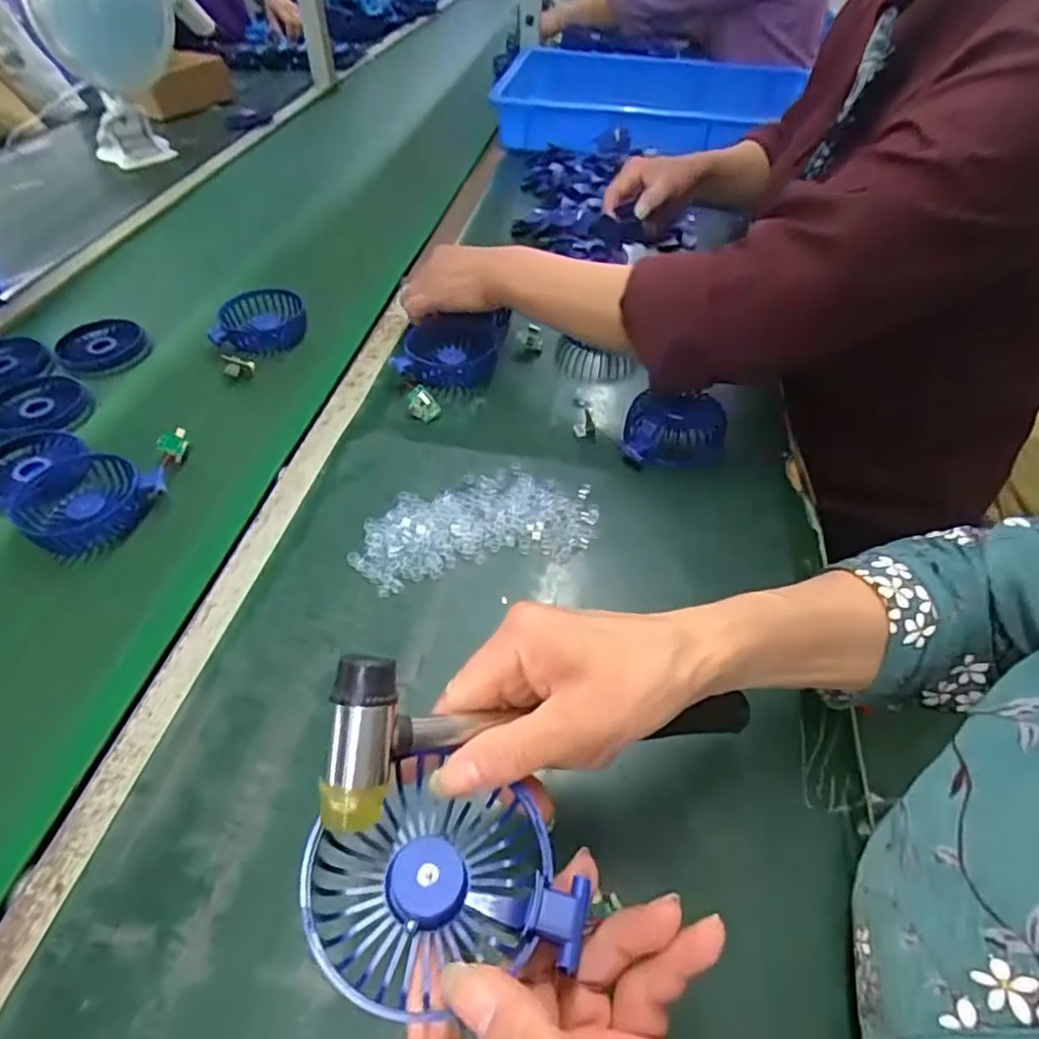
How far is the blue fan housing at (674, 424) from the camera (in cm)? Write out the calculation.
Endpoints: (622, 429), (726, 428)
True span ≈ 9.0 cm
Span in pixels = √((726 − 622)² + (429 − 428)²) = 104 px
Focal length ≈ 630 px
Distance from the camera = focal length × true span ÷ span in pixels = 630 × 9.0 ÷ 104 = 54.5 cm
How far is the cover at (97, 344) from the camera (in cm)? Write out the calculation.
Endpoints: (57, 360), (148, 335)
True span ≈ 10.1 cm
Span in pixels = √((148 − 57)² + (360 − 335)²) = 94 px
Distance from the camera = focal length × true span ÷ span in pixels = 630 × 10.1 ÷ 94 = 67.7 cm
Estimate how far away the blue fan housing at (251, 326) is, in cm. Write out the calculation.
Endpoints: (209, 331), (306, 331)
True span ≈ 10.6 cm
Span in pixels = 306 − 209 = 97 px
Distance from the camera = focal length × true span ÷ span in pixels = 630 × 10.6 ÷ 97 = 68.8 cm
